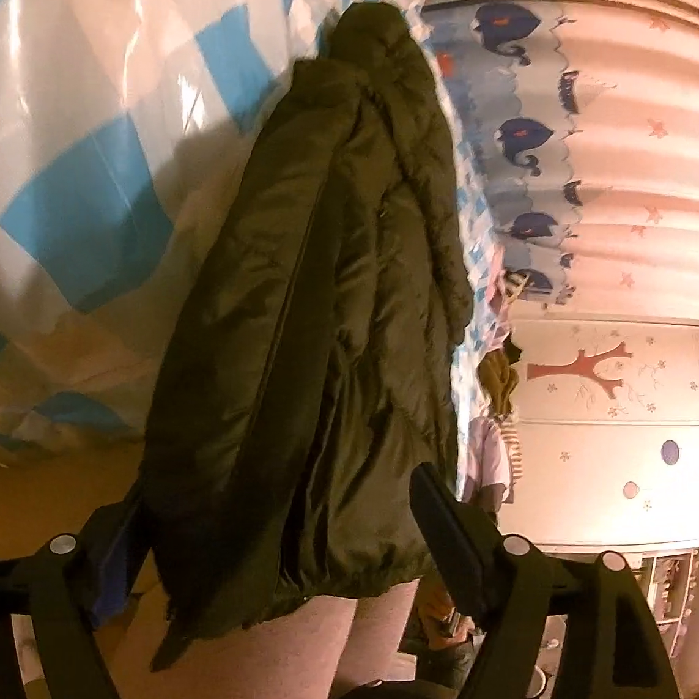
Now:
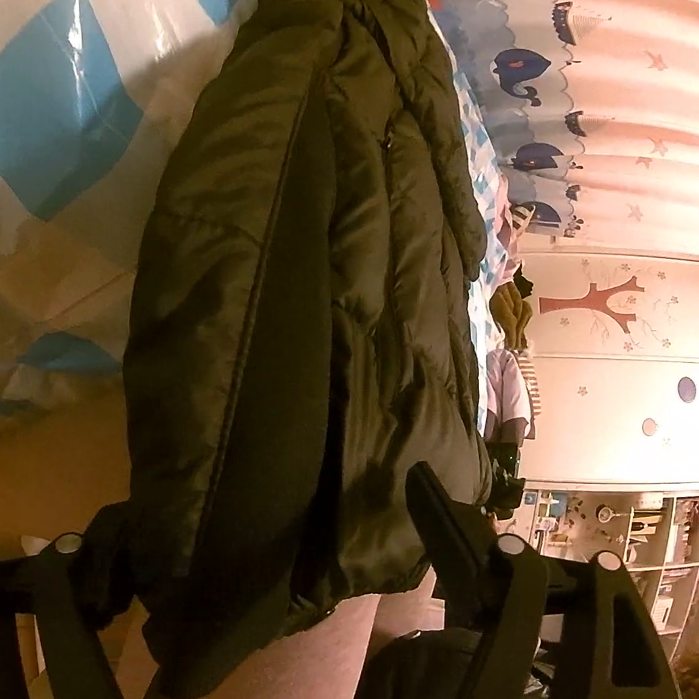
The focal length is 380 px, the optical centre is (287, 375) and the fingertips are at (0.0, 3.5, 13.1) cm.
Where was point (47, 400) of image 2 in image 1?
[53, 444]
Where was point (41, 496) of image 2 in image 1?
[39, 529]
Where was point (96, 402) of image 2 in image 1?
[100, 452]
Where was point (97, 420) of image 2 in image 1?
[98, 468]
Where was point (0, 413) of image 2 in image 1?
[4, 448]
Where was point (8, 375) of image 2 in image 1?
[20, 419]
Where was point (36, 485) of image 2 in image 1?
[35, 519]
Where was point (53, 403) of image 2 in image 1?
[59, 447]
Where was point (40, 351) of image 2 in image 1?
[54, 404]
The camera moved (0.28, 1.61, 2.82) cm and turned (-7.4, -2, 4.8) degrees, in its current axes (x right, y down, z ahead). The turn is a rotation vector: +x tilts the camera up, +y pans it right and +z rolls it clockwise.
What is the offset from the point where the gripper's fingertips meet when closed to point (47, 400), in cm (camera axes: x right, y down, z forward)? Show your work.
In image 1: (53, 444)
Lens distortion: large, but it has little effect on this depth
Without the rotation = (53, 444) rotated by (7.4, 2, -4.8) degrees = (79, 411)
Disparity in x = 79 - 47 = 32 px
Pixels from centre = 79 - 287 = -208 px
Depth = (focal length × move right - pixels from centre × move ahead) / disparity = (380 × 0.28 - (-208) × 2.82) / 32 = (106.4 - (-586.56)) / 32 = 692.96 / 32 = 21.7 cm
Right of the camera ≈ -16.0 cm
Down from the camera ≈ 1.7 cm
From the fingertips = (right, down, depth) - fingertips = (-16.0, 1.7, 21.7) - (0.0, 3.5, 13.1) = (-16.0, -1.8, 8.6) cm
If I closed now, would that point be between the fingertips? no
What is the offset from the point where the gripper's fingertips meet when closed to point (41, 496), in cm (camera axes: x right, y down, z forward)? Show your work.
In image 1: (39, 529)
Lens distortion: too large to triangulate
Depth ≈ 21.4 cm
Right of the camera ≈ -17.1 cm
Down from the camera ≈ 8.5 cm
From the fingertips = (right, down, depth) - fingertips = (-17.1, 8.5, 21.4) - (0.0, 3.5, 13.1) = (-17.1, 5.0, 8.3) cm
If I closed now, would that point be between the fingertips? no
